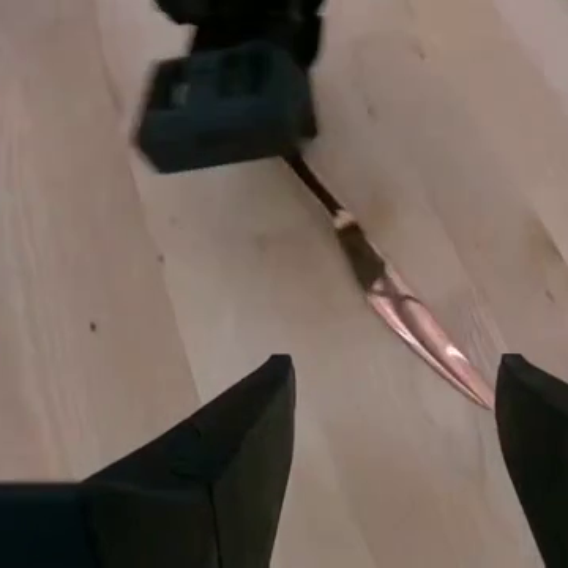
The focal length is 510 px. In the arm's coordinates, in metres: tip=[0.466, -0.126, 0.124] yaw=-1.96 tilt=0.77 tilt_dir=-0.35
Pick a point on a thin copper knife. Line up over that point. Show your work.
Thin copper knife: pixel (393, 297)
Going straight down, the gripper lands at: (379, 442)
Error right in the picture ≈ 0.008 m
Error up in the picture ≈ 0.067 m
Picture right, in the arm's axes = (cos(yaw), sin(yaw)) = (cos(-1.96), sin(-1.96)) = (-0.379, -0.925)
Picture up, in the arm's axes = (-sin(yaw), cos(yaw)) = (0.925, -0.379)
Move = error right · picture right + error up · picture up = 0.008 · (-0.379, -0.925) + 0.067 · (0.925, -0.379) = (0.059, -0.033) m
New position = tip + move = (0.466, -0.126) + (0.059, -0.033) = (0.525, -0.159) m
Length of the move = √(0.059² + (-0.033)²) = 0.068 m
Lined up already (within 0.02 m)? 0.068 ≥ 0.02, so no
